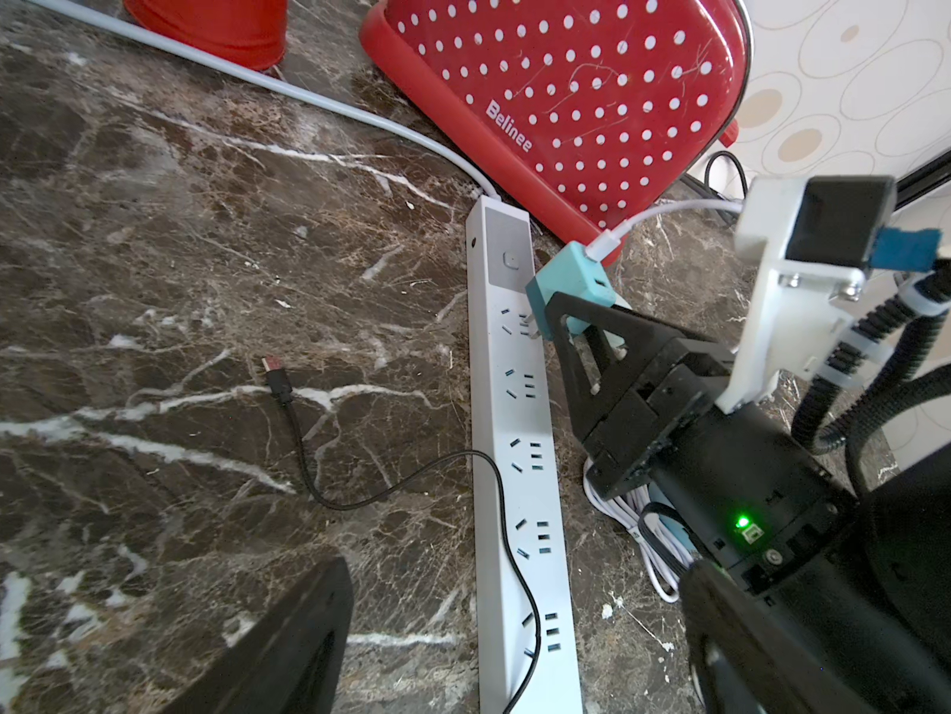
Question: Of the two ends of the x-interval covering the red cup @ 237,31 and the white power strip @ 507,353, which, left or right, is set by the red cup @ 237,31?
Answer: Left

Question: If the white power strip @ 507,353 is nudged a bit to the right in the camera view, does the horizontal gap between it and the red cup @ 237,31 shrink?
Answer: No

